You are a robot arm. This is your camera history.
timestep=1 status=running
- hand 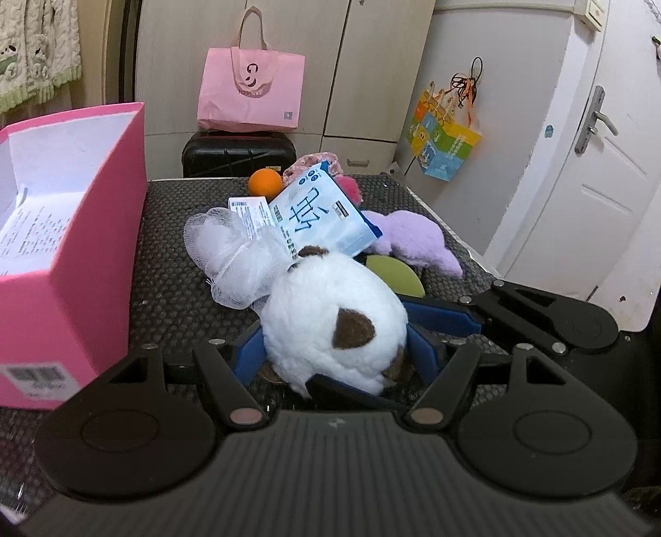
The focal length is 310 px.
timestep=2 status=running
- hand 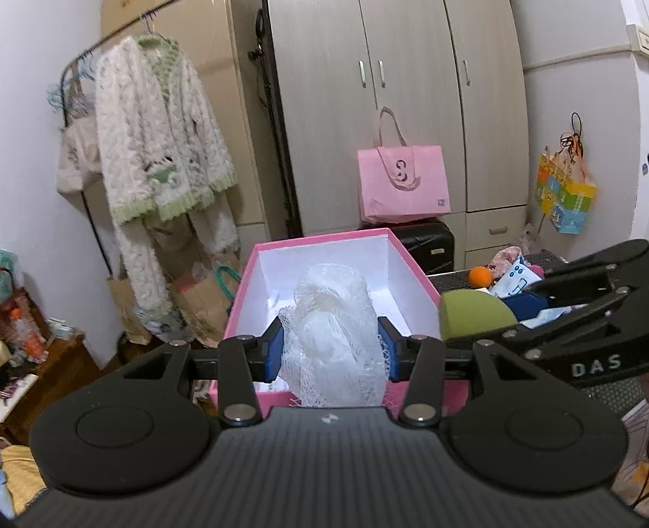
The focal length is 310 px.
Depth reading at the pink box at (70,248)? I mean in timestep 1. 0.098 m.
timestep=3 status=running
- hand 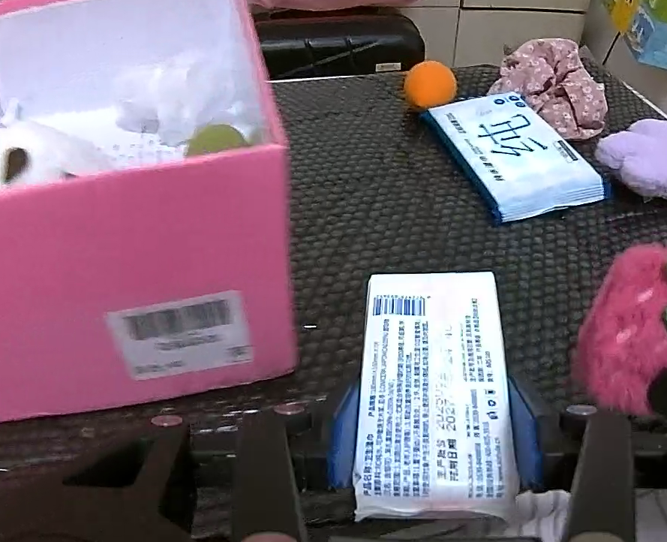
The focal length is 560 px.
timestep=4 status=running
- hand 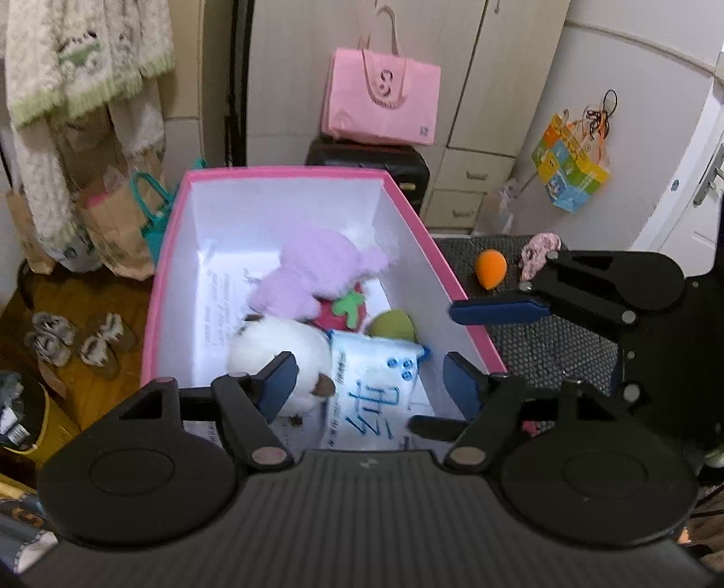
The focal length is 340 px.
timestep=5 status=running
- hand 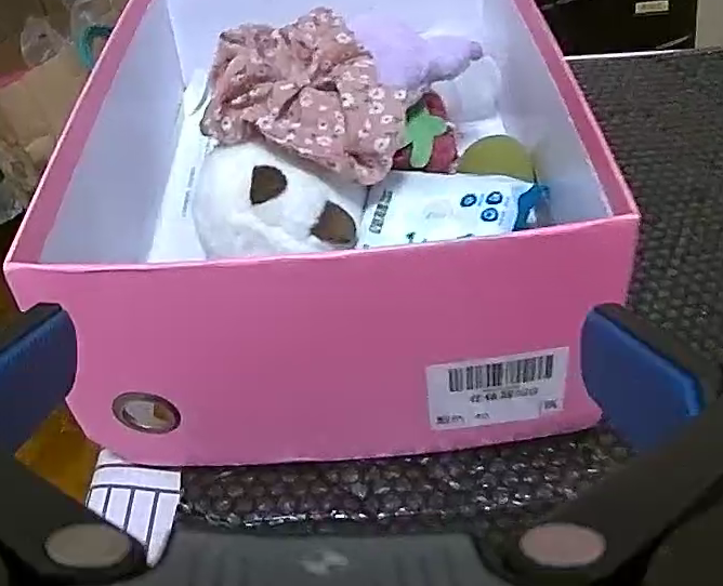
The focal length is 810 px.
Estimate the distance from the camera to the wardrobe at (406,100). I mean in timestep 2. 1.018 m.
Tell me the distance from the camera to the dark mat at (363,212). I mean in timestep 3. 0.328 m.
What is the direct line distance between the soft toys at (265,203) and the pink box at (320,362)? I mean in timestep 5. 0.098 m.
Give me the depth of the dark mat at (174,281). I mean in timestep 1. 0.230 m.
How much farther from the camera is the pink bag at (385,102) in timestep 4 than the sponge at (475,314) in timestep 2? 0.709 m.
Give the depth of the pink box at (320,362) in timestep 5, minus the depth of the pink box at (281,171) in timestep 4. -0.042 m.
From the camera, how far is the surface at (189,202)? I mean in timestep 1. 0.329 m.
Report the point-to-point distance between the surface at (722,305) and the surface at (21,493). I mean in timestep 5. 0.346 m.
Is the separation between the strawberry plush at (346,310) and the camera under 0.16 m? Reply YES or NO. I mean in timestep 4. NO.
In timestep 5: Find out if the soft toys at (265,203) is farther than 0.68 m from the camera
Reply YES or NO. NO.
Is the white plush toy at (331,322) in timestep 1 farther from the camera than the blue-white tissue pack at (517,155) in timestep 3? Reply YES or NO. NO.
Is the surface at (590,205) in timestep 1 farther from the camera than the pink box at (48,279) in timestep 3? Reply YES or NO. YES.
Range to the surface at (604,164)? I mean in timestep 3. 0.335 m.
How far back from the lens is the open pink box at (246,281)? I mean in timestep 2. 0.368 m.
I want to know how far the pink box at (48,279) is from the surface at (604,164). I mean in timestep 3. 0.328 m.
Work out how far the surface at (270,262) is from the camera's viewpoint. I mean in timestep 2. 0.471 m.
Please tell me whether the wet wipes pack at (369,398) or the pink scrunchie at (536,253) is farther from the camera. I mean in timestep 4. The pink scrunchie.
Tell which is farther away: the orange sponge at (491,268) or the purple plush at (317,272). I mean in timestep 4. The orange sponge.
